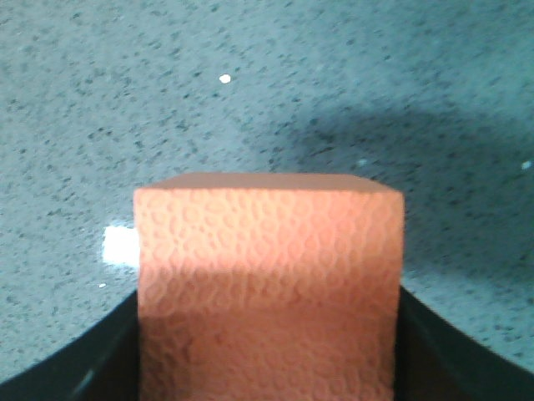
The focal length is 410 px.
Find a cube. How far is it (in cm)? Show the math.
Location: (267, 284)
Endpoints: (138, 286), (398, 286)
Apparent size = 398 - 138 = 260 px
Real size ~ 5.7 cm
Depth = focal length * real size / apparent size = 410 * 5.7 / 260 = 9.0 cm
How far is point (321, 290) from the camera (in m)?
0.09
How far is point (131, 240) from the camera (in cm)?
22.4
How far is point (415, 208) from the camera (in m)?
0.20
